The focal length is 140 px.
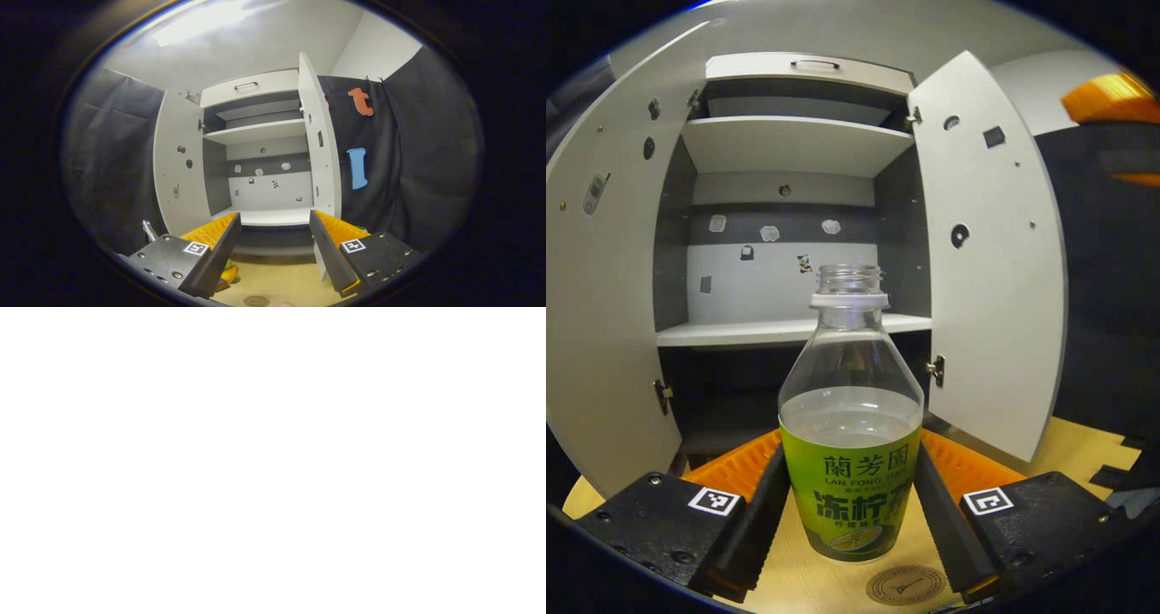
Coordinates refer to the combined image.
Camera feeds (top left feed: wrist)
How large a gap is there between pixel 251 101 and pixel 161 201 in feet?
1.95

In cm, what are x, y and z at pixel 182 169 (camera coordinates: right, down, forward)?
(-33.0, 5.2, 41.1)

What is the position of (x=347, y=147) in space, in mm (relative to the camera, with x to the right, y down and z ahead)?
(505, -71, 838)

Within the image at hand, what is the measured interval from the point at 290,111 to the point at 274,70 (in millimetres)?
305

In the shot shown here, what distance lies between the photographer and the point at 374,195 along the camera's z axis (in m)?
0.81

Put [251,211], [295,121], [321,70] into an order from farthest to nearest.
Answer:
1. [321,70]
2. [251,211]
3. [295,121]

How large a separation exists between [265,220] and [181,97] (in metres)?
0.70

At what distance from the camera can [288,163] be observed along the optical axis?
0.80 m

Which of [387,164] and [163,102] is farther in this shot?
[387,164]

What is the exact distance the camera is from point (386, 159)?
78.4 cm

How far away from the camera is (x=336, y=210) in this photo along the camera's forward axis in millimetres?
237

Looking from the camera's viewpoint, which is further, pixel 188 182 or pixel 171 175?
pixel 188 182

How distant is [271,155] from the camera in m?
0.81

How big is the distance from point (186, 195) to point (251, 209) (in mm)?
425

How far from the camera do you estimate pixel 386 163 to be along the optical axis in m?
0.78

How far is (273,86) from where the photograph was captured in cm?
54.5

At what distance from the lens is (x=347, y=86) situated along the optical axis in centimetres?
84.3
